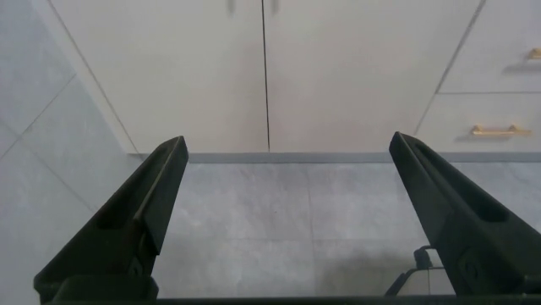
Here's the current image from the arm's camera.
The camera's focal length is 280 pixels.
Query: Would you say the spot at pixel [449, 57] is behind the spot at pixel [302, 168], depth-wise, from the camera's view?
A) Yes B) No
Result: B) No
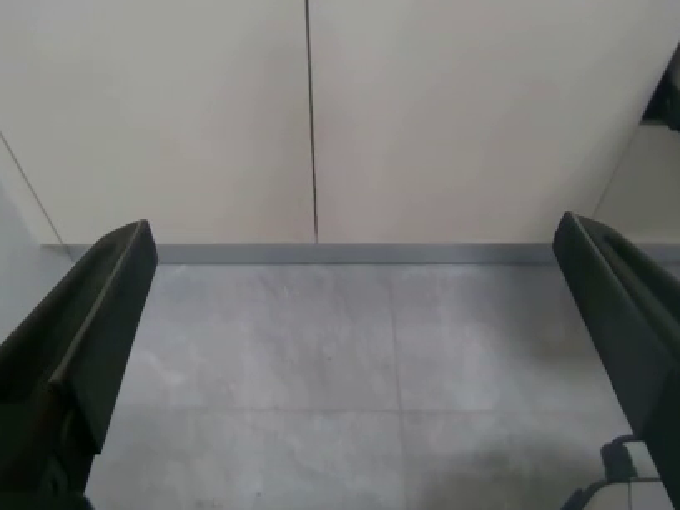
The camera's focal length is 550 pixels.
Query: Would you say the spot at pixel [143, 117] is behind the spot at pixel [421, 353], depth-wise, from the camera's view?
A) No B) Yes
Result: A) No
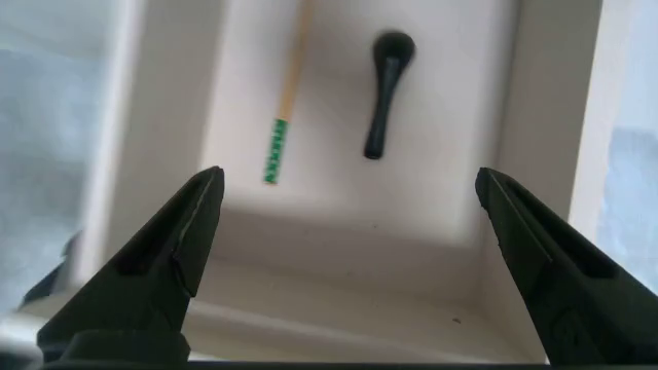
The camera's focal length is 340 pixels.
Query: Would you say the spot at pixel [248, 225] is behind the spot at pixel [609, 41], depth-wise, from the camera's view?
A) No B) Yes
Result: B) Yes
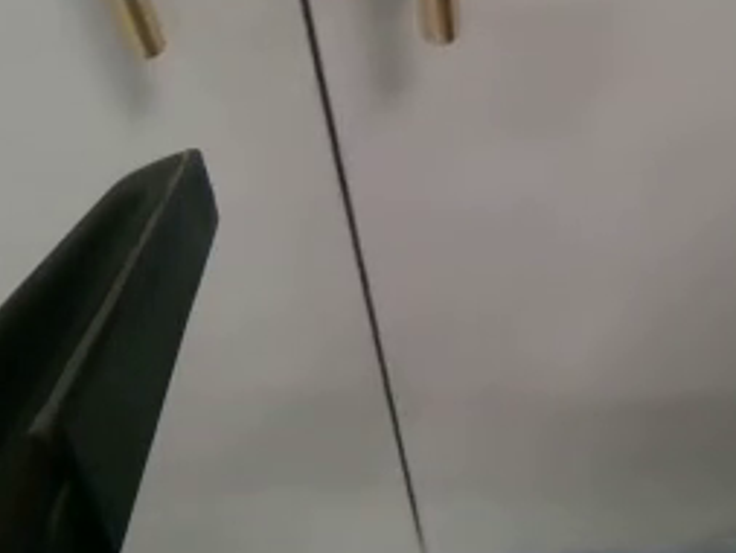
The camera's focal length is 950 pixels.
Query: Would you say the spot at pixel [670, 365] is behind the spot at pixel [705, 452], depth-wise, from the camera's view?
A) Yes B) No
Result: B) No
